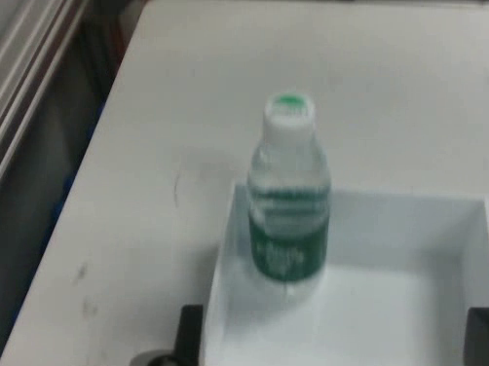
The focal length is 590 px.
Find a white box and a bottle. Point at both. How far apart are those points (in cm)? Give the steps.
White box: pixel (380, 314), depth ≈ 46.9 cm
Bottle: pixel (288, 194), depth ≈ 38.4 cm
Gap across the image ≈ 12.3 cm
Depth gap = 46.9 − 38.4 = 8.5 cm
Straight-line distance = √(gap across the image² + depth gap²) = √(12.3² + 8.5²) = 15.0 cm
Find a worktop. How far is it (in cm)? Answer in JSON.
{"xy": [166, 129], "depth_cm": 61.5}
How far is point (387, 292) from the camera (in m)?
0.48
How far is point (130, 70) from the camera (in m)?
0.68
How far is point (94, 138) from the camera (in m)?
0.61
